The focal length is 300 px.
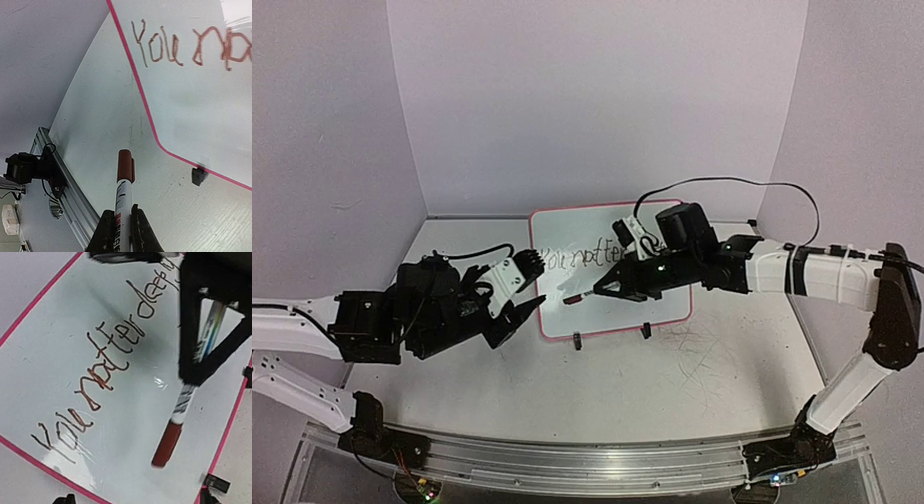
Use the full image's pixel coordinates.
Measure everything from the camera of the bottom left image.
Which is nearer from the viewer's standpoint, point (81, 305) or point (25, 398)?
point (25, 398)

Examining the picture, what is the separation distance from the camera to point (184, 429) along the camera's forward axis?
0.344m

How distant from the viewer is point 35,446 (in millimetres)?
283

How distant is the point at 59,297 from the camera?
0.331 m

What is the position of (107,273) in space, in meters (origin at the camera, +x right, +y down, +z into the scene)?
(-0.023, -0.129, 0.362)

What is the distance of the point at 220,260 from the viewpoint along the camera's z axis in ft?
0.523

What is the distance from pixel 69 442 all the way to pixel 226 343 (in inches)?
7.23

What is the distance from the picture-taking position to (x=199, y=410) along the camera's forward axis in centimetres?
35.6

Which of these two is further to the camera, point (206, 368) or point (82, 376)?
point (82, 376)

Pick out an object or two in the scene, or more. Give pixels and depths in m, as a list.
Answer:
- capped marker (175, 423): 0.219 m

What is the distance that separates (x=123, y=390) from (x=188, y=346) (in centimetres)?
14.4

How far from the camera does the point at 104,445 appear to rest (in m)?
0.307

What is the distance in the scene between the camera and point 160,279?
1.277 feet

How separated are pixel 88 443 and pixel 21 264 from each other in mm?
490

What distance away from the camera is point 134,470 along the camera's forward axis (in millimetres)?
311

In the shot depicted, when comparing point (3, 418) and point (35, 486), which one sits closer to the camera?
point (3, 418)

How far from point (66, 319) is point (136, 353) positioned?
0.288ft

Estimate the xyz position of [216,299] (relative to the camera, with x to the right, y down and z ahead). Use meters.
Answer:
(0.056, -0.048, 0.178)
